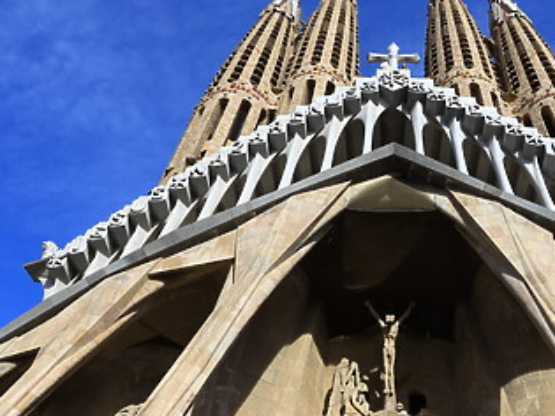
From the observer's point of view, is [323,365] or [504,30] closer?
[323,365]

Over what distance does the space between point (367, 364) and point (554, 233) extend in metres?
4.35

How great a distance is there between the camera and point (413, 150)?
1179 cm

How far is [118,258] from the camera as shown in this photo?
12.3m

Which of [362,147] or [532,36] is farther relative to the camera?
[532,36]

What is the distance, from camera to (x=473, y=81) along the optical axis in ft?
84.2

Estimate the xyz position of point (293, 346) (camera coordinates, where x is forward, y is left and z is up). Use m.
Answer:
(12.14, -0.29, -2.46)

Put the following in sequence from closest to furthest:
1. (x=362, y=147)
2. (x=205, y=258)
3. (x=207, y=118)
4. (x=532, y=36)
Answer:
1. (x=205, y=258)
2. (x=362, y=147)
3. (x=207, y=118)
4. (x=532, y=36)

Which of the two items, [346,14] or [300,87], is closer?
[300,87]

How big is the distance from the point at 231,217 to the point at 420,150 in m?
3.49

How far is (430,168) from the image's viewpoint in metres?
11.1

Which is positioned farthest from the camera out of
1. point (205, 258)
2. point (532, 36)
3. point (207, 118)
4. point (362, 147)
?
point (532, 36)

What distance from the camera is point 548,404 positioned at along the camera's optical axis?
31.9 ft

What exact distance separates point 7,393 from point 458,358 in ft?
24.5

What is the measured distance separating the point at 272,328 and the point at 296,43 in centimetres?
2332

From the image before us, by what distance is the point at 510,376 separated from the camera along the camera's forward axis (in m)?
10.5

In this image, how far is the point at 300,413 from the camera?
1154cm

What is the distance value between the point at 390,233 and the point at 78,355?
5593 mm

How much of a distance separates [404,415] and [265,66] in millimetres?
20061

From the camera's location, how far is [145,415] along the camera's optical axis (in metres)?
7.36

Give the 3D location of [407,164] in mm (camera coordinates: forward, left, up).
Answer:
(11464, -2213, 738)

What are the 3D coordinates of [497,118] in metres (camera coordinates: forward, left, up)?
(12.14, -4.01, 1.64)

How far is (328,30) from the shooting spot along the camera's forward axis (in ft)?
97.7
